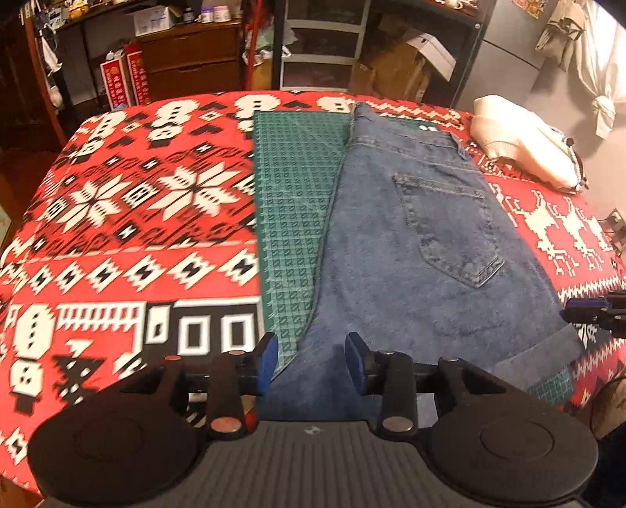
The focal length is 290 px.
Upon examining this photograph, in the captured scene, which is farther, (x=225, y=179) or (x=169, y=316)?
(x=225, y=179)

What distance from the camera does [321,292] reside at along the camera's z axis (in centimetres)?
21.2

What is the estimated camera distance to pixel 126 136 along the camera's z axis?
0.328 m

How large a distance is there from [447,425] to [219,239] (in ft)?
0.769

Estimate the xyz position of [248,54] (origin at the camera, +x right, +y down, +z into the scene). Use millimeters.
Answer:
(-292, -984, 1017)

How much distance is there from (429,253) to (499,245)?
9.9 centimetres

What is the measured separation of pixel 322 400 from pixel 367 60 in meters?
1.701

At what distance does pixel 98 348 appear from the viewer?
18.1 cm

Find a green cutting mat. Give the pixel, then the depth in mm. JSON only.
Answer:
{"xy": [294, 203], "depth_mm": 278}

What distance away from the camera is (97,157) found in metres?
0.300

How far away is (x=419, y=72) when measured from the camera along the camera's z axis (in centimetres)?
112.4

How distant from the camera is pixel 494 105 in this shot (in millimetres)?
379

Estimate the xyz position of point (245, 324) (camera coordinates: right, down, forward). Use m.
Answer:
(-0.051, 0.039, 0.211)

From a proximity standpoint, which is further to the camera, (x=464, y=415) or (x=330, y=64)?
(x=330, y=64)

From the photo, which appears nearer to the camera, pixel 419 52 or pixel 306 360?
pixel 306 360

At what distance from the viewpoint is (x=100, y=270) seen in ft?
0.710

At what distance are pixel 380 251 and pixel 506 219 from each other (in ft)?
0.610

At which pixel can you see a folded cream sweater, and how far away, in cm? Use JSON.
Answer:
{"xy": [524, 145], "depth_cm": 35.4}

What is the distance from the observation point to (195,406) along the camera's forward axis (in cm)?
17.0
